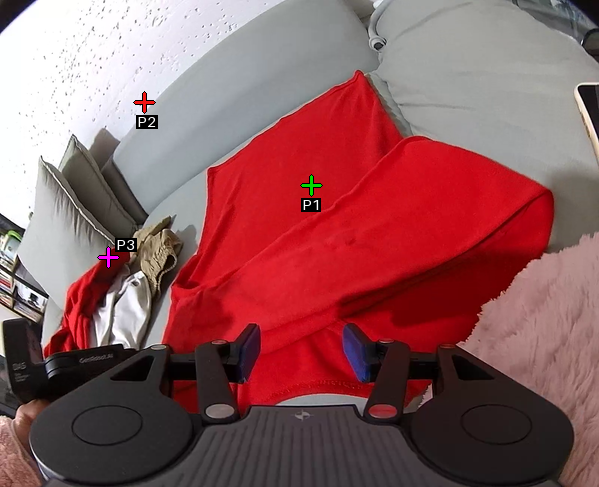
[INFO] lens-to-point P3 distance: 440 mm
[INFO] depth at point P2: 682 mm
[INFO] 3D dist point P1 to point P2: 751 mm
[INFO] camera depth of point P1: 359 mm
